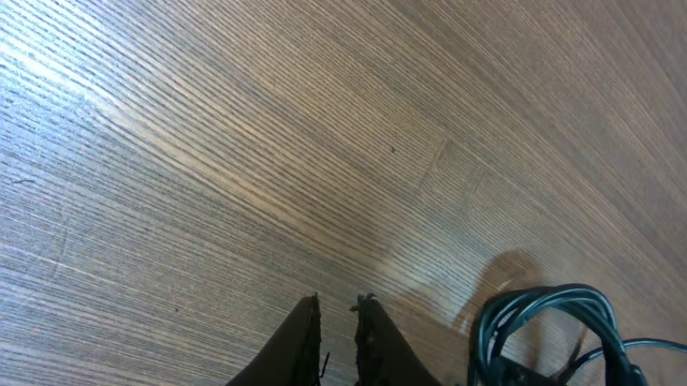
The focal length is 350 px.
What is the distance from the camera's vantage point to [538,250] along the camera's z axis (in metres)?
0.256

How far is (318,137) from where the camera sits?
0.184 meters

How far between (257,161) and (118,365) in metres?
0.110

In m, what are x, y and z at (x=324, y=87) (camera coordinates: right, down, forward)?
(-0.010, -0.056, 0.184)

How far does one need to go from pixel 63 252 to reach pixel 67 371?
0.051 meters

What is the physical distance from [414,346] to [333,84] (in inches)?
6.48

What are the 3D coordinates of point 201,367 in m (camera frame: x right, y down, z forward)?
(-0.069, 0.083, 0.166)

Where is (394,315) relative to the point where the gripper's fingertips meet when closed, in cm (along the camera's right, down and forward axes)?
(3.1, 3.9, 11.4)

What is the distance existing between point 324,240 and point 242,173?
0.184 ft

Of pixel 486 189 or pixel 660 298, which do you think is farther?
pixel 660 298

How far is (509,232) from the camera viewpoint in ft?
0.798

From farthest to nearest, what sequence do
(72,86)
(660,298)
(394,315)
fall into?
(660,298) > (394,315) > (72,86)

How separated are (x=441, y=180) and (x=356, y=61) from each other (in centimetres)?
8.8

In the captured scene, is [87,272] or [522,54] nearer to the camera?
[87,272]

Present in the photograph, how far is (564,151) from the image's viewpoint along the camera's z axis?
0.262m

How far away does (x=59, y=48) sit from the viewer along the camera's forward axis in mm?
139

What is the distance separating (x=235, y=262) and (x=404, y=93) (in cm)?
13.2

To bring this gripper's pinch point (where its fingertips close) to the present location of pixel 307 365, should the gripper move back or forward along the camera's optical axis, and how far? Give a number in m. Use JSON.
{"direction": "back", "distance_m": 0.017}

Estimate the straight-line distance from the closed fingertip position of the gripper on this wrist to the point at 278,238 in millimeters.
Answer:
90

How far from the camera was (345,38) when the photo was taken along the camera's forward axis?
0.187 m

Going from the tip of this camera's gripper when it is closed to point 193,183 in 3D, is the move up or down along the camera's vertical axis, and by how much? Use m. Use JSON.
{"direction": "up", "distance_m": 0.038}

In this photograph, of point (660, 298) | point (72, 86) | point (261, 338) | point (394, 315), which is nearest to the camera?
point (72, 86)

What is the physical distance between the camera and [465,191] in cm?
22.5

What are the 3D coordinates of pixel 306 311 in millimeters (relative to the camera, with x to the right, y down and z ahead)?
(-9, 28, 83)

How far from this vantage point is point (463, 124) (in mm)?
222

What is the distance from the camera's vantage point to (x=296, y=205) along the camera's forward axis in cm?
18.1
